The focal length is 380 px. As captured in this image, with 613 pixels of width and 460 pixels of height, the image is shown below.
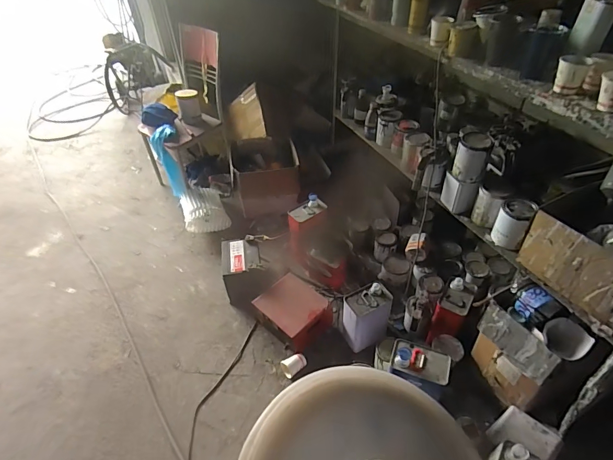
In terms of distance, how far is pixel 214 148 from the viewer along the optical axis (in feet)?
7.754

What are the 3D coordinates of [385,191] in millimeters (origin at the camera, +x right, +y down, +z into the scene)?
(426, -211, 2037)

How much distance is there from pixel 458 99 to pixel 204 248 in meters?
1.394

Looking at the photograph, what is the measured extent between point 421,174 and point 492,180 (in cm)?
24.9

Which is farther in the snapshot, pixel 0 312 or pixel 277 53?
pixel 277 53

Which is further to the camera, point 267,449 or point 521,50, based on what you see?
point 521,50

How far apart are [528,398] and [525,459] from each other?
23.8 cm

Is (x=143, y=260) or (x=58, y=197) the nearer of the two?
(x=143, y=260)

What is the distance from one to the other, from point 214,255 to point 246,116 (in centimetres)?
87.3

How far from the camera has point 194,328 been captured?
165.0cm

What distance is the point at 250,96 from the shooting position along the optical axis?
2.217 m

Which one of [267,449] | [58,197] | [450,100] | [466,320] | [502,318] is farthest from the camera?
[58,197]

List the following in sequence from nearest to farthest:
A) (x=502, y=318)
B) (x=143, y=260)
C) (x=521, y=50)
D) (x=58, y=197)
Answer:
(x=521, y=50), (x=502, y=318), (x=143, y=260), (x=58, y=197)

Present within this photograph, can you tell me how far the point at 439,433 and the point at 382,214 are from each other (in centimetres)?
196.9

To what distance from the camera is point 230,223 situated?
204.3cm

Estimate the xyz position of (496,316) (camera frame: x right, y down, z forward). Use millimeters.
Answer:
(592, 270, 1170)

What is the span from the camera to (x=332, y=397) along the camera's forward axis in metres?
0.160

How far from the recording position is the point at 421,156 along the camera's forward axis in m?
1.363

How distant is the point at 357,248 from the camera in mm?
1890

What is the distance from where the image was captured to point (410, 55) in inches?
83.39

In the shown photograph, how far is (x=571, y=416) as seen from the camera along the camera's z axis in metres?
1.114

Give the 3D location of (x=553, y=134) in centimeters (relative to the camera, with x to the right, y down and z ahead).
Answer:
(96.5, -37.3, 146.4)

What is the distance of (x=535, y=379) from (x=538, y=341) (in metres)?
0.119
